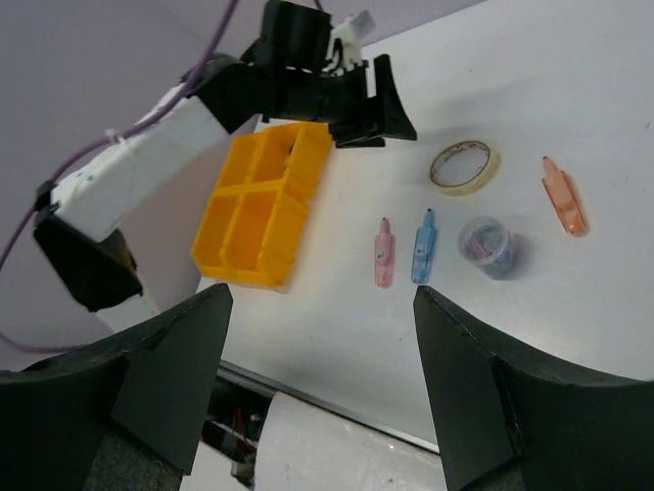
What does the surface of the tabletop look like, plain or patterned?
It is a plain, whitish surface with no obvious pattern.

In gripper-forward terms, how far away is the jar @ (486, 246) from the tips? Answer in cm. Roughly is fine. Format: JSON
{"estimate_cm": 22}

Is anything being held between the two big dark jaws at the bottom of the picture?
No, the jaws are open and nothing is held between them.

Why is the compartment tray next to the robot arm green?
It isn't green; it's yellow-orange.

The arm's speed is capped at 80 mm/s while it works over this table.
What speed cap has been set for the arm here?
The arm's speed is capped at 80 mm/s.

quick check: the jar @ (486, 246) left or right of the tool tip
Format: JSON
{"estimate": "right"}

